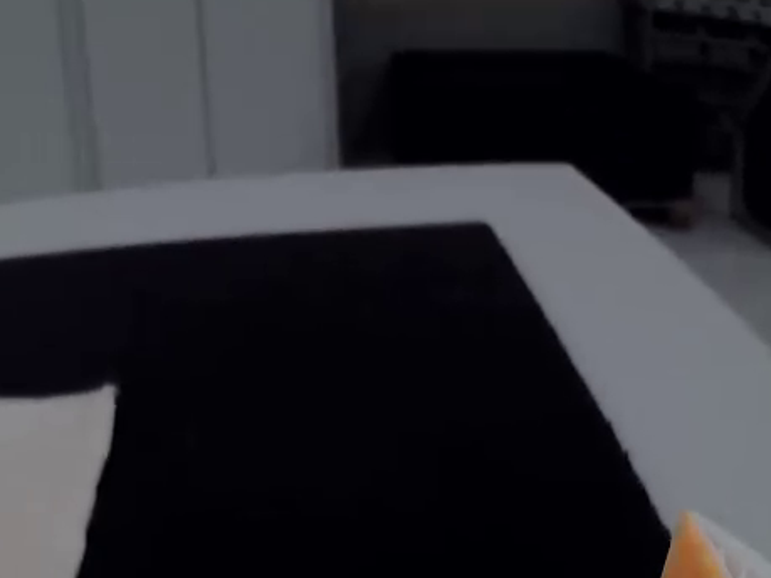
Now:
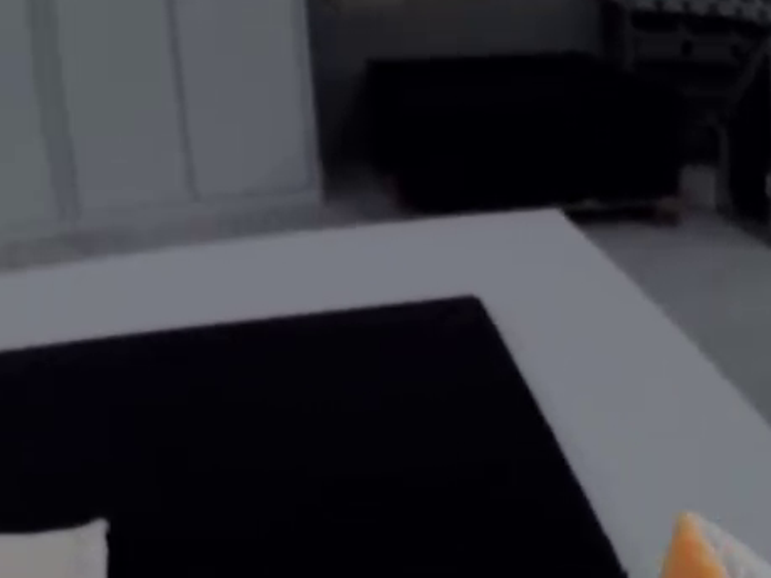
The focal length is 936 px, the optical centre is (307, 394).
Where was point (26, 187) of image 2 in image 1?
[46, 159]
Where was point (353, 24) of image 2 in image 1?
[378, 15]
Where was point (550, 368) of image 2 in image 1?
[555, 285]
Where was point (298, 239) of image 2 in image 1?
[315, 176]
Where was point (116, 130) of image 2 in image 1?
[139, 106]
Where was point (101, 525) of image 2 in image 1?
[109, 389]
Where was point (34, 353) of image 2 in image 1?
[52, 259]
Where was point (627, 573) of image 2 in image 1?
[628, 451]
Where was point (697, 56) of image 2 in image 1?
[716, 62]
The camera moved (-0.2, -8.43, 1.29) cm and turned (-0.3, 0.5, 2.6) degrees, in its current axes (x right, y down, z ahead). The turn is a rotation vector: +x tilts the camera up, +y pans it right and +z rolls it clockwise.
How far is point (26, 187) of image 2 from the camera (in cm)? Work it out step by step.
Same point in image 1: (46, 159)
Lens distortion: too large to triangulate
Depth by eye ≈ 340.1 cm
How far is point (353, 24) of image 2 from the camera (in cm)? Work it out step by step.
Same point in image 1: (378, 15)
Lens distortion: too large to triangulate
Depth by eye ≈ 358.9 cm
